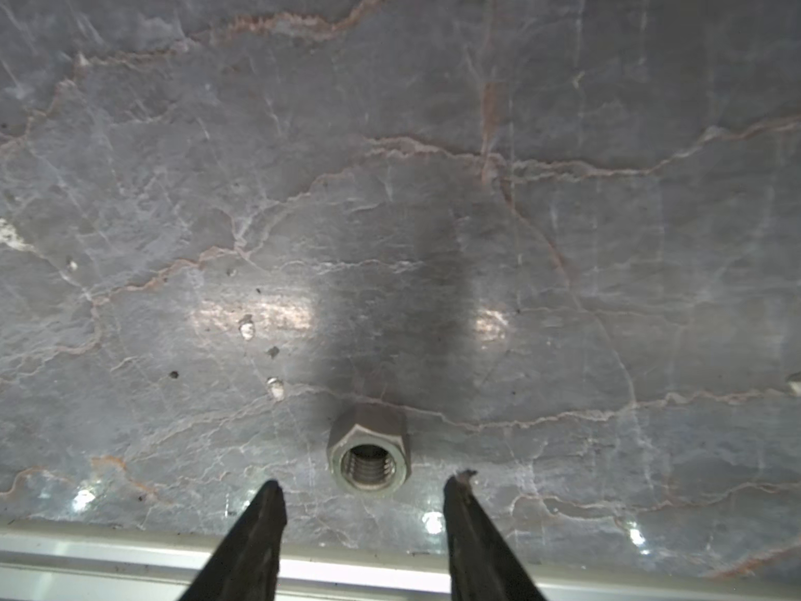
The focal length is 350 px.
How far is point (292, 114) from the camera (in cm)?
8.8
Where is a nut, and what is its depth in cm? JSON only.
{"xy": [366, 445], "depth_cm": 11.1}
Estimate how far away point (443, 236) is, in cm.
9.4
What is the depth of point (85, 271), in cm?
10.6
